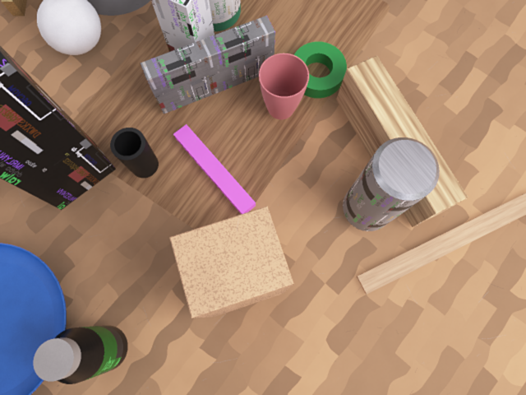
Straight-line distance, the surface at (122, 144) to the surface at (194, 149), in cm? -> about 7.5 cm
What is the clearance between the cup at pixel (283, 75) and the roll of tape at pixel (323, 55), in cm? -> about 1.0 cm
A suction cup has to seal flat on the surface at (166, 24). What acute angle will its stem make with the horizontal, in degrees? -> about 0°
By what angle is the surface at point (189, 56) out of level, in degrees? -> about 0°
